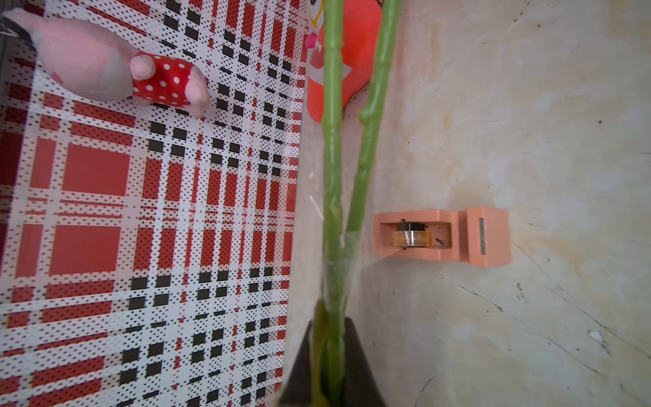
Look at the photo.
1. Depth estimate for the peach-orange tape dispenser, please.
22.1 cm.
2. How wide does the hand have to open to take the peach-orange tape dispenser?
4.2 cm.
